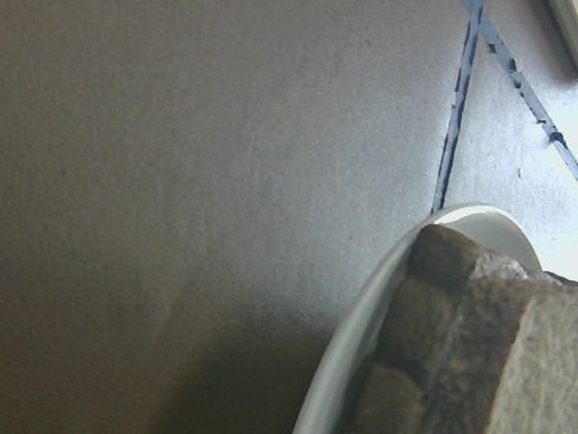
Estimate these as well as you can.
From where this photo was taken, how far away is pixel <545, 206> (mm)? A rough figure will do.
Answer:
approx. 339 mm
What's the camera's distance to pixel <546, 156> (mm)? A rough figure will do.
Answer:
approx. 337 mm
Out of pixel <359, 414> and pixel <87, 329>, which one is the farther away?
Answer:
pixel <359, 414>
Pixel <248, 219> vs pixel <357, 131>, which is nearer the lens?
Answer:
pixel <248, 219>
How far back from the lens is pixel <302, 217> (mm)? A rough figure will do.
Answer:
approx. 172 mm
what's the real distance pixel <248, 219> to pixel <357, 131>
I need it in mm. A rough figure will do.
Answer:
approx. 55 mm
